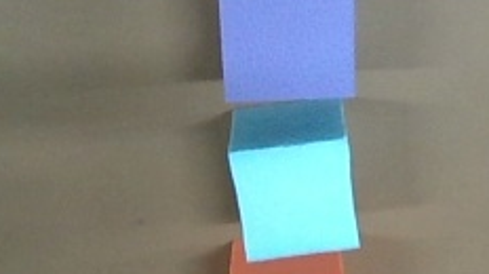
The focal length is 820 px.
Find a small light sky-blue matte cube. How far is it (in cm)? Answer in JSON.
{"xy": [289, 154], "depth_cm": 39.3}
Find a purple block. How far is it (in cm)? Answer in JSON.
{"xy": [289, 1], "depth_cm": 35.9}
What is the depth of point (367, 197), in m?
0.466
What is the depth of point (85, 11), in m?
0.417
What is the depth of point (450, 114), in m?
0.448
